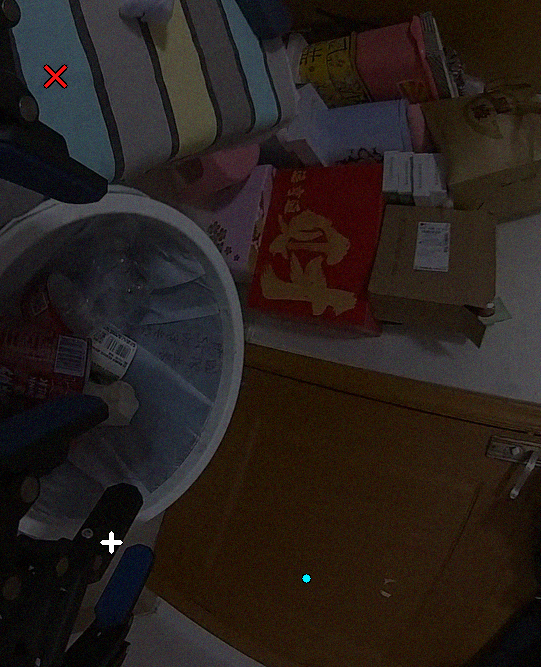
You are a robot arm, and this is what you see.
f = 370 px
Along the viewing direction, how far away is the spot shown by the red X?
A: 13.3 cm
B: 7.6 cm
A
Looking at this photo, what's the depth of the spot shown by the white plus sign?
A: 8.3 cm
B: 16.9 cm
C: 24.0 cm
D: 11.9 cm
D
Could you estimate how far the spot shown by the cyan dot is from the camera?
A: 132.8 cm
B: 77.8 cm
B
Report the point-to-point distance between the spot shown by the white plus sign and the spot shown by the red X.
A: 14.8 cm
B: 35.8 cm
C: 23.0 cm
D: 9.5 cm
C
